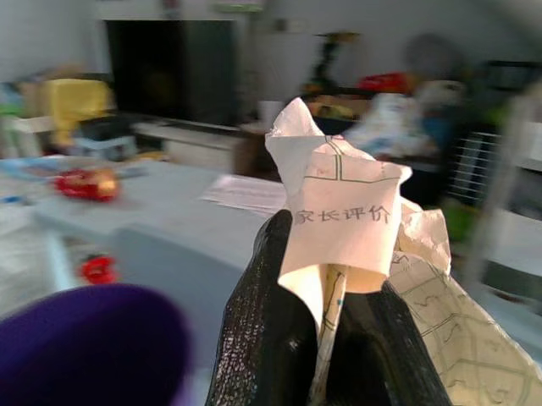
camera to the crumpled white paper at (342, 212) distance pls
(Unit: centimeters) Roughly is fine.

7 cm.

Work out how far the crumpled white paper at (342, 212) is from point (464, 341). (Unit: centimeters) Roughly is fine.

6 cm.

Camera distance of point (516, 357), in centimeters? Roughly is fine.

8 cm.

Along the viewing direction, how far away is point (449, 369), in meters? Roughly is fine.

0.09 m.

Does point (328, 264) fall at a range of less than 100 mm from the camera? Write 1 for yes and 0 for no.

1

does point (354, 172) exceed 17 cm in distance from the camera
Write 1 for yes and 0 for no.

0

